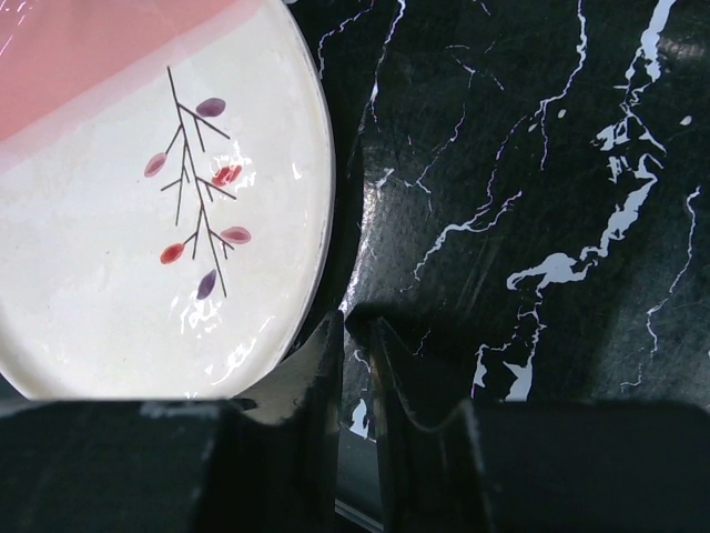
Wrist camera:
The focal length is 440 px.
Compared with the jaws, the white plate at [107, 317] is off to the left.
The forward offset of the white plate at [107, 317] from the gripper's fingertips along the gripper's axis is 2 centimetres.
